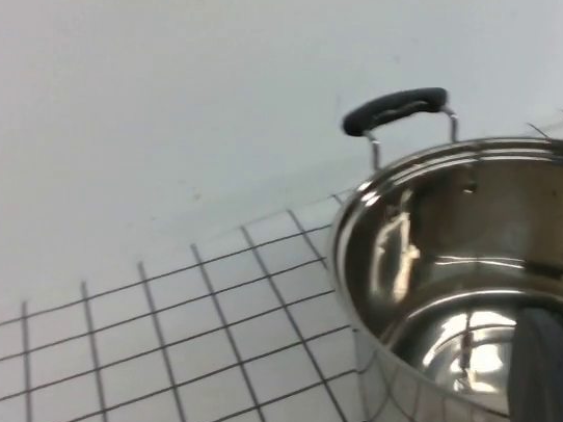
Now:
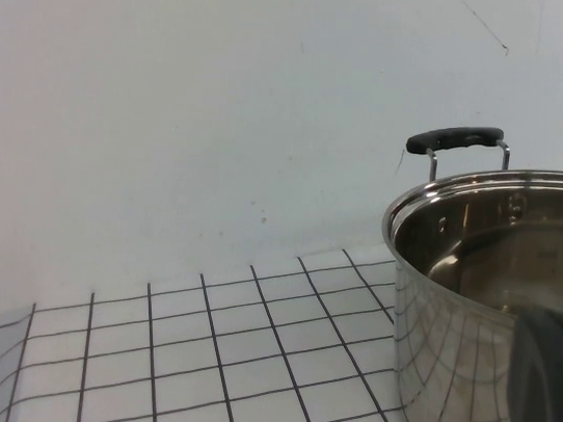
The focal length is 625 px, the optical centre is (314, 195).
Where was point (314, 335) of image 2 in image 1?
[270, 333]
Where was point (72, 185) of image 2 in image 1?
out of view
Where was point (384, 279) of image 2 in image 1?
hidden
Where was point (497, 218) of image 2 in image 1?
[452, 192]
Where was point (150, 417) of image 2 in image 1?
out of view
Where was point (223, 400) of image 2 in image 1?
out of view
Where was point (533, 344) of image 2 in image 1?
on the gripper
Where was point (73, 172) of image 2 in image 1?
out of view
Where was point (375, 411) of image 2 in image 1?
out of view
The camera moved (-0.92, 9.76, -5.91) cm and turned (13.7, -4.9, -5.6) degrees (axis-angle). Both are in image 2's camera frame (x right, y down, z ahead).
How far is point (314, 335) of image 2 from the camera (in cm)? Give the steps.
Same point in image 1: (270, 333)
Lens distortion: small
Without the rotation = (270, 333) rotated by (-13.7, 4.9, 5.6) degrees = (300, 498)
Disparity in y = 498 − 335 = 163 px
Pixels from centre = 498 − 195 = 303 px
Depth = (focal length × move down − pixels from centre × move ahead) / disparity = (625 × 9.76 − 303 × (-5.91)) / 163 = (6100 − (-1790.73)) / 163 = 7890.73 / 163 = 48.4 cm
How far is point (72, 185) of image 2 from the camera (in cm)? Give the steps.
Same point in image 1: out of view, so can't triangulate
Depth ≈ 51.0 cm
